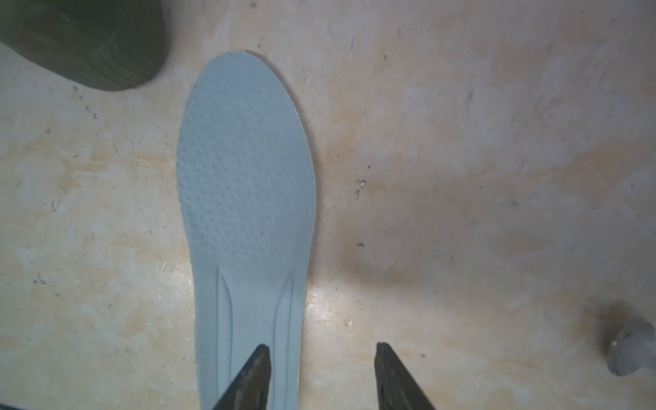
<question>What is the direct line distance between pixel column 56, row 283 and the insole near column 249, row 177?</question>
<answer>148 millimetres</answer>
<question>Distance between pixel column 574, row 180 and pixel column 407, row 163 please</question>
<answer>101 millimetres</answer>
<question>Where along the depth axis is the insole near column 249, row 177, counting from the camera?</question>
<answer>140 millimetres</answer>
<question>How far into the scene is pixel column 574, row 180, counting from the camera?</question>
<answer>139 millimetres</answer>
